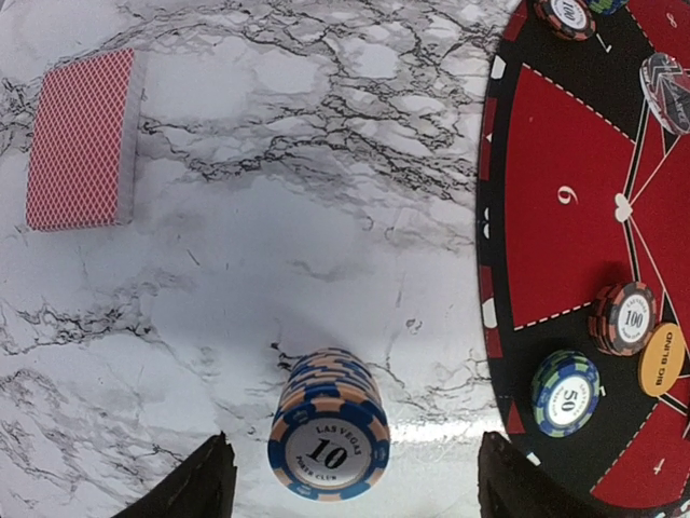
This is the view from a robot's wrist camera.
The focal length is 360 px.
how far ahead of the gripper tips is the card deck at 81,140 along its axis
In cm, please. No need to be exact. Write numbers in words.
Nine centimetres
In this wrist-cam shot, is the card deck at 81,140 on the left or the right side of the fingers?
Left
Forward distance along the tool axis, fingertips to the flat orange Big Blind disc at 661,359, in cm? No need to be exact. Write numbers in words.
Seven centimetres
